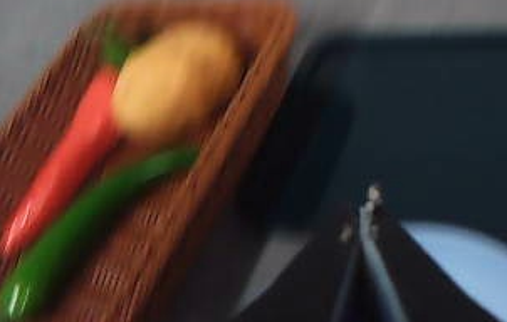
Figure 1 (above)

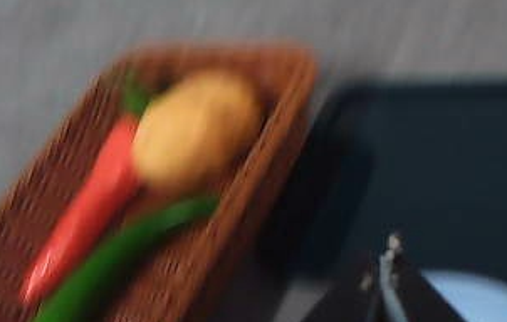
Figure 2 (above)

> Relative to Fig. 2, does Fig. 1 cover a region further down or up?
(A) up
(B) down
(B)
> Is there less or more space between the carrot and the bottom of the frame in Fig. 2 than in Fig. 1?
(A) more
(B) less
(B)
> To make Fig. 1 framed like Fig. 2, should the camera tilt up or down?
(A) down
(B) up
(B)
